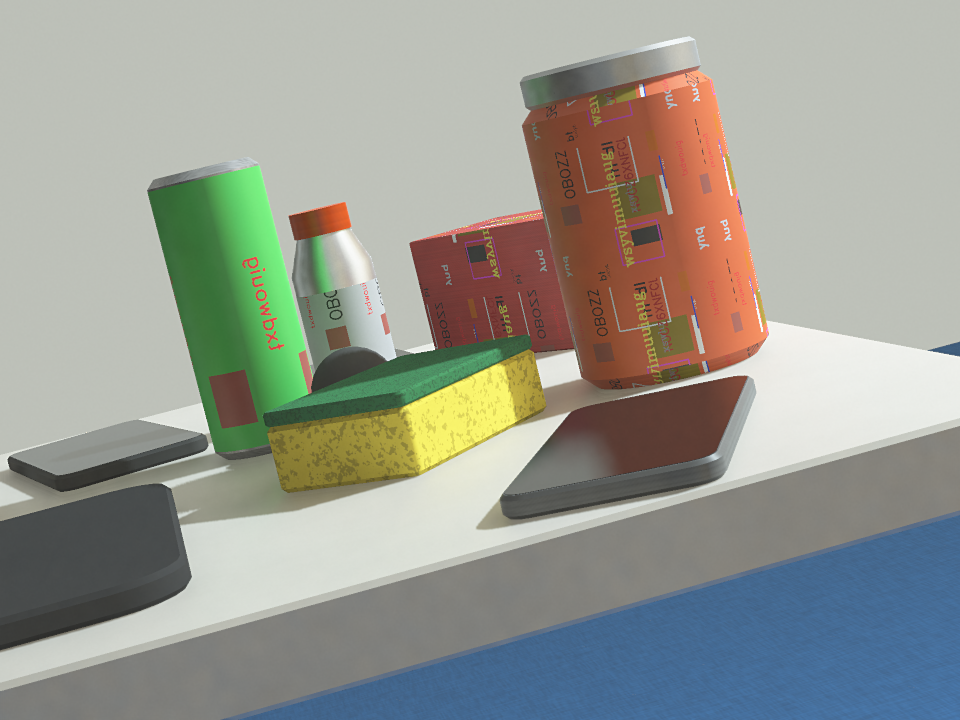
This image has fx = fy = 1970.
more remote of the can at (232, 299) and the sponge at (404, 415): The can.
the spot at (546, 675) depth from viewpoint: 3.416m.
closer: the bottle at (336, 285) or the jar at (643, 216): The jar.
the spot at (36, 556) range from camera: 0.717m.
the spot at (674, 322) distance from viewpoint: 0.822m.
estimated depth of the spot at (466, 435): 0.778m.
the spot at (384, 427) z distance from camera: 0.751m.
